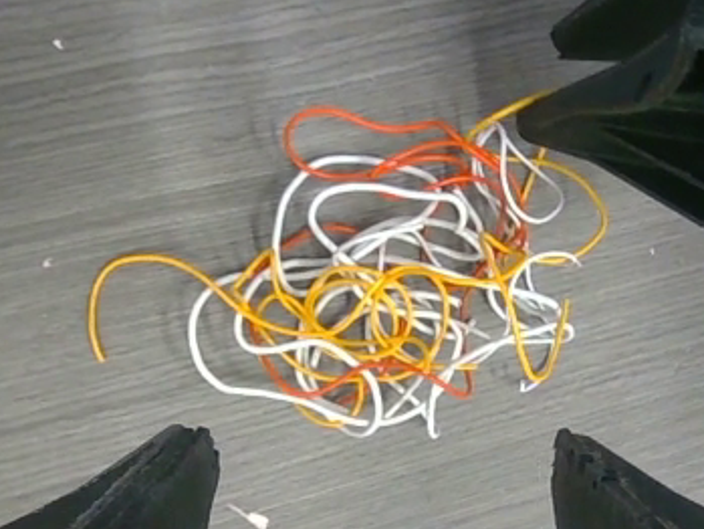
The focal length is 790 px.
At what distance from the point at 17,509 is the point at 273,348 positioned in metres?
0.112

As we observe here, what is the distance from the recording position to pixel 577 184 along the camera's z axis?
318 mm

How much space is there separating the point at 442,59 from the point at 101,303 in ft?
0.500

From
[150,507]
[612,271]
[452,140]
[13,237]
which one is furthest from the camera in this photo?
[612,271]

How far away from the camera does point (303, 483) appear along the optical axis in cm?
31.2

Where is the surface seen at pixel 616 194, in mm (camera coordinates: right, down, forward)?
(108, -28, 322)

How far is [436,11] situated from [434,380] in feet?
0.450

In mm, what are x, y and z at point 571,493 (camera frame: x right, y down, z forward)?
(36, 37, 125)

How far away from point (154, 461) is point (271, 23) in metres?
0.201

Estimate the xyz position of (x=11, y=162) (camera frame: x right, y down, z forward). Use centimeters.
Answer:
(-11.3, -3.3, 27.4)

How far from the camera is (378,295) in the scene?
0.288 metres

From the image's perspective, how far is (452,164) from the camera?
30.6 cm

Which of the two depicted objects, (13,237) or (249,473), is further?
(249,473)

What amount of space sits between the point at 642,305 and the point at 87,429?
0.229 metres

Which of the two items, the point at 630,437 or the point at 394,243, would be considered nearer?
the point at 394,243

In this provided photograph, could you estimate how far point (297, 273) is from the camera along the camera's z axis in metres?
0.296

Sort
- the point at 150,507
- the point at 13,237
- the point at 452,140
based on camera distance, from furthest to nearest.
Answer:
1. the point at 452,140
2. the point at 13,237
3. the point at 150,507

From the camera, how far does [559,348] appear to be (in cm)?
32.8

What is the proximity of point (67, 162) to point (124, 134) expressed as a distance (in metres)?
0.021

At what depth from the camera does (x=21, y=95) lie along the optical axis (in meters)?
0.272

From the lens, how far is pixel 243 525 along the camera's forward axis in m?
0.310

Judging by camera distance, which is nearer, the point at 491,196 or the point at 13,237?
the point at 13,237

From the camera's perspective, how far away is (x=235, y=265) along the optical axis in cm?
29.5
